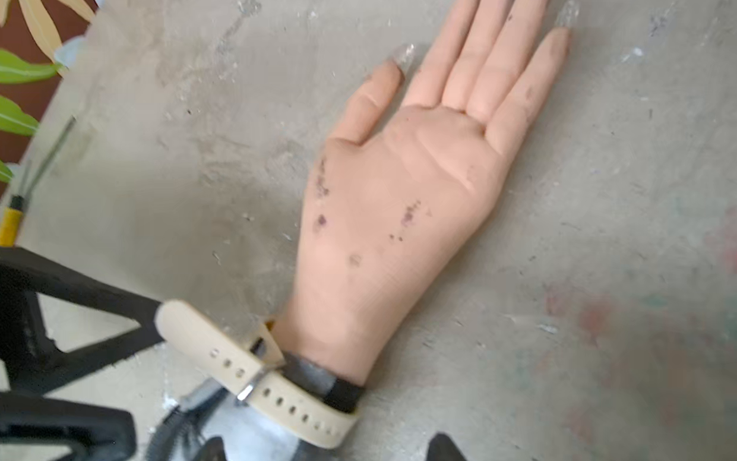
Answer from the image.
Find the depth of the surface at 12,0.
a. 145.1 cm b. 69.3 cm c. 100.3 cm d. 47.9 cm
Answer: d.
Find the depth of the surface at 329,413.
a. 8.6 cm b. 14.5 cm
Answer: b.
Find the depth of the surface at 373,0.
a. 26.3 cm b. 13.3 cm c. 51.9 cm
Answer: a.
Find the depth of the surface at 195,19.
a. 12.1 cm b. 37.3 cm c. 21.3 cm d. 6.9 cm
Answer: b.
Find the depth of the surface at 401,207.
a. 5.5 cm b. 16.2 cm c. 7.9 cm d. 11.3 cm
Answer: b.
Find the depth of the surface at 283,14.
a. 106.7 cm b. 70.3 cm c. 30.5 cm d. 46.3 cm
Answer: c.
